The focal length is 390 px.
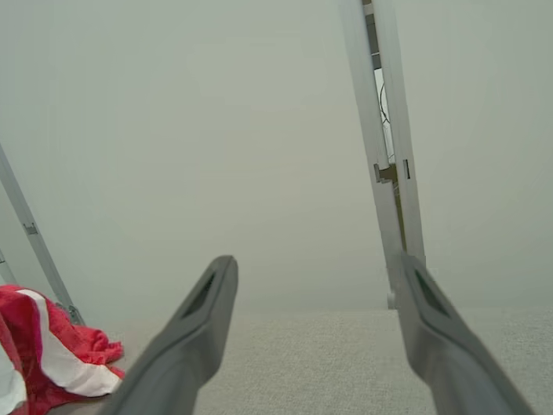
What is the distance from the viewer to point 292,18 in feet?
2.236

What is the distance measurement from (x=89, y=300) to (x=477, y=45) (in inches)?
44.95

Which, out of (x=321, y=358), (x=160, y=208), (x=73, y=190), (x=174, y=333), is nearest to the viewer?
(x=174, y=333)

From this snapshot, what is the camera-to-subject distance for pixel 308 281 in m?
0.824

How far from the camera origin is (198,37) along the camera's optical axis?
76.1 centimetres

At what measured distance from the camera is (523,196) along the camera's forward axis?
1.998ft

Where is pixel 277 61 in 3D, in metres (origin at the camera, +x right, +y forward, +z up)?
(0.003, 0.714, 0.261)

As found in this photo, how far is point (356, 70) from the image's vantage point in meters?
0.666

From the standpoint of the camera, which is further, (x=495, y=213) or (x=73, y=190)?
(x=73, y=190)

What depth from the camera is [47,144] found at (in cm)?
101.4

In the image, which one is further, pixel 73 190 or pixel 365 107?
pixel 73 190

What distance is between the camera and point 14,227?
111.4cm

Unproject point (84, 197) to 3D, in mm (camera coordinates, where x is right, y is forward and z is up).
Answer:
(-487, 1017, 25)

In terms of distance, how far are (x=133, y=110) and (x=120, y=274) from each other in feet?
1.456

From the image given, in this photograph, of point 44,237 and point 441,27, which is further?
point 44,237

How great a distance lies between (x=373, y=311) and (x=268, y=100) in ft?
1.465

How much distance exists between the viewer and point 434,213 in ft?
2.224

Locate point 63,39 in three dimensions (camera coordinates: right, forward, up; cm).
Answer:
(-46.3, 89.1, 36.6)

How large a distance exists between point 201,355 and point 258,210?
0.740 m

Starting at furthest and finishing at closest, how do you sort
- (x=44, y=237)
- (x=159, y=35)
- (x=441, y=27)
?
(x=44, y=237) → (x=159, y=35) → (x=441, y=27)

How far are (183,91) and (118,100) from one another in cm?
17.4

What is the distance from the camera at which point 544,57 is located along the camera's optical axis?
0.549 meters

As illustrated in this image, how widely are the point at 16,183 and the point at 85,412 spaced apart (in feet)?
2.973
